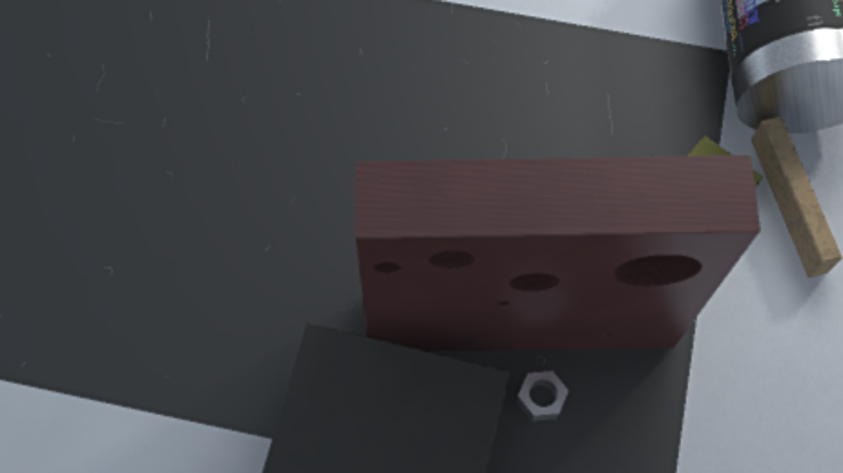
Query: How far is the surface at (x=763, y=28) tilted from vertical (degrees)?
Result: 40°
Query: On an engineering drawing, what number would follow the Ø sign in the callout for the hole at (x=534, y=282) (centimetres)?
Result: 1.9 centimetres
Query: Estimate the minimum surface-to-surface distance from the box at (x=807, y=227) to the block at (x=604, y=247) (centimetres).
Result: 6.4 centimetres
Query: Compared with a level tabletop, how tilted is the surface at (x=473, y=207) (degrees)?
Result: 0°
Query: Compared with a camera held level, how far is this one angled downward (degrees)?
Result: 67°
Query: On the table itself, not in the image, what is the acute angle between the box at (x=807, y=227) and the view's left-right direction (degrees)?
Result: 75°
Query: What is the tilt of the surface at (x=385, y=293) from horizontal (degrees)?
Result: 90°
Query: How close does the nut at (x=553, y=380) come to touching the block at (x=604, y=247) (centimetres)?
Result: 1.3 centimetres
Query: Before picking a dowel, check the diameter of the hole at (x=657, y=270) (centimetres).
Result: 3.2 centimetres
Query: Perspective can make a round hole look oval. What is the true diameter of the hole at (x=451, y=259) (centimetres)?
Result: 1.7 centimetres
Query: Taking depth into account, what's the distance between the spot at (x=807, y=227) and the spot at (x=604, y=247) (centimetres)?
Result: 16.0 centimetres
